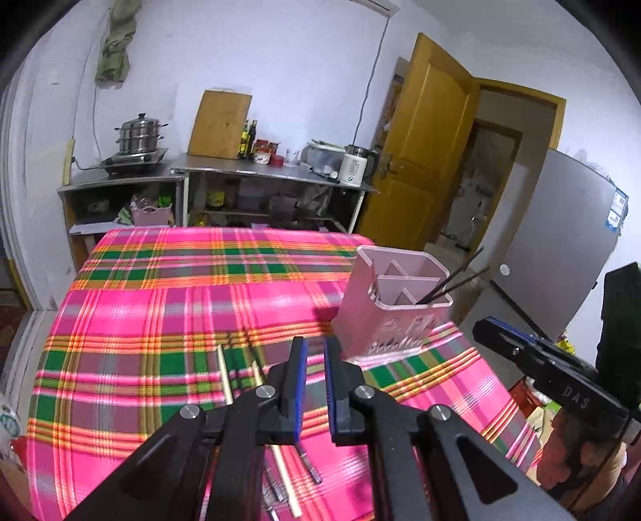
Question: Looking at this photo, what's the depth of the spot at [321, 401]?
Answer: Its depth is about 27.9 cm.

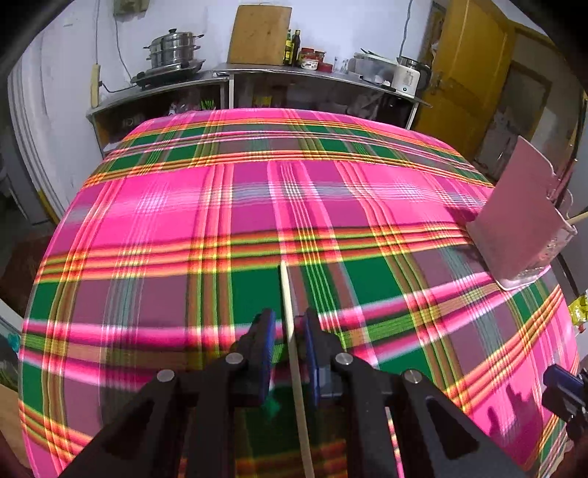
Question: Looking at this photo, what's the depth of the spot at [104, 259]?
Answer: Its depth is about 13.3 cm.

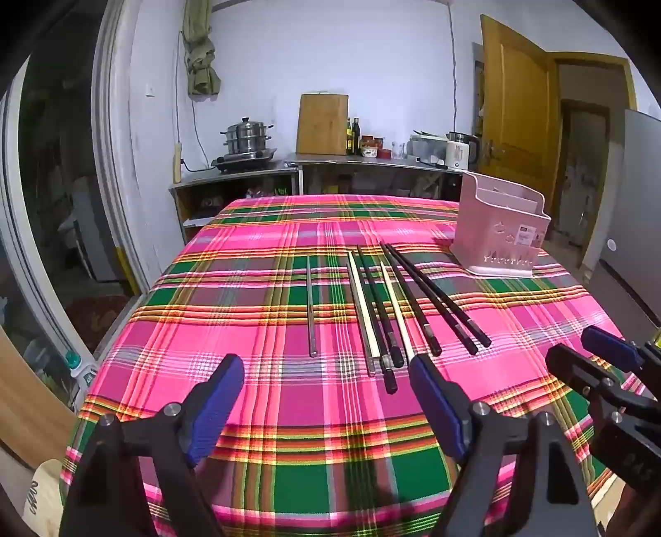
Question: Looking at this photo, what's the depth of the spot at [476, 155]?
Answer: Its depth is about 117.9 cm.

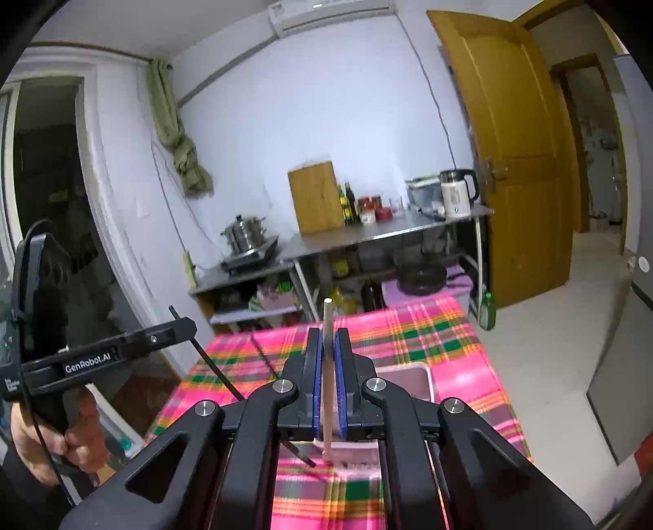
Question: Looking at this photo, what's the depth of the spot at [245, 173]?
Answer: Its depth is about 162.0 cm.

